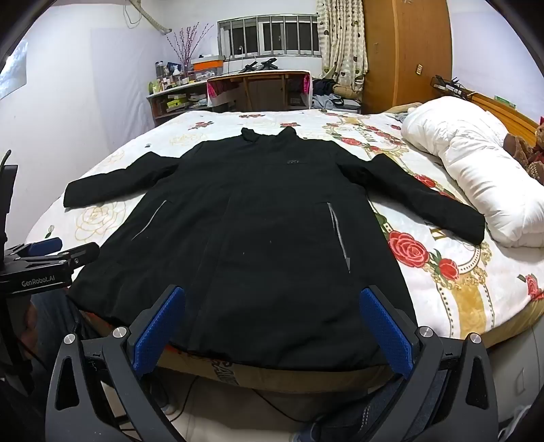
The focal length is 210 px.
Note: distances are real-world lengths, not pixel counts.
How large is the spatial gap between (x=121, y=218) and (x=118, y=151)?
516mm

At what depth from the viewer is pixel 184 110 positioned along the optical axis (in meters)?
1.688

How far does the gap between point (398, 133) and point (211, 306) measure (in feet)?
4.052

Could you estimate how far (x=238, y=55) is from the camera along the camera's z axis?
1626 millimetres

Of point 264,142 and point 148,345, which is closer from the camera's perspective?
point 148,345

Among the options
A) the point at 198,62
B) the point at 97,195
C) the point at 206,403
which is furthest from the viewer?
the point at 198,62

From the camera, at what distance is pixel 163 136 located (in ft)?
2.899

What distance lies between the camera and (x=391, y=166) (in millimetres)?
462

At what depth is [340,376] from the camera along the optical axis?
0.672 ft

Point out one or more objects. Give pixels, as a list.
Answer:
- rolled white duvet (476,170)

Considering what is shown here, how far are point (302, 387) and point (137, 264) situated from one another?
1.002ft

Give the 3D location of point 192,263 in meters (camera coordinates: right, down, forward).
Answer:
(-0.112, 0.050, 0.281)

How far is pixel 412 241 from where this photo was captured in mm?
334

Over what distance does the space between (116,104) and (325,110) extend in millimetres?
1678

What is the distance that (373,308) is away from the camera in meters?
0.091

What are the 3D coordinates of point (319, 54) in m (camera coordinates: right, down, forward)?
(0.496, -1.777, 1.548)

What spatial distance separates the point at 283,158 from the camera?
536 millimetres

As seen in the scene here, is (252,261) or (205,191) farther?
(205,191)
